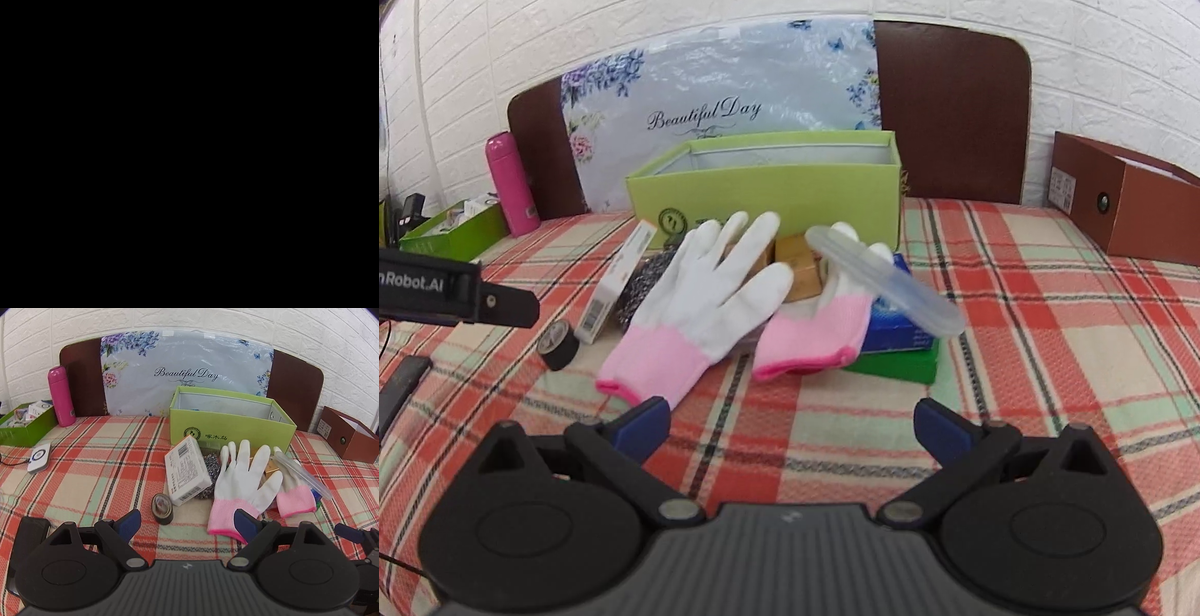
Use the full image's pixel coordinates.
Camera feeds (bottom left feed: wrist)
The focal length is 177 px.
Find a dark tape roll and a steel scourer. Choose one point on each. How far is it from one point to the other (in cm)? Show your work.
Dark tape roll: pixel (163, 508), depth ≈ 24.4 cm
Steel scourer: pixel (211, 464), depth ≈ 28.4 cm
Offset in the image plane ≈ 9.7 cm
Depth offset = 28.4 - 24.4 = 4.0 cm
Straight-line distance = sqrt(offset in the image plane^2 + depth offset^2) = sqrt(9.7^2 + 4.0^2) = 10.5 cm
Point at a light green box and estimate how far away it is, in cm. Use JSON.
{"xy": [227, 426], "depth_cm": 34.0}
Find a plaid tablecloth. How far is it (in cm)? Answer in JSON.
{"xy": [90, 459], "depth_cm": 32.9}
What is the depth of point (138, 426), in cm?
43.8
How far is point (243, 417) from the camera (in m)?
0.322
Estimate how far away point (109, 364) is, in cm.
39.3
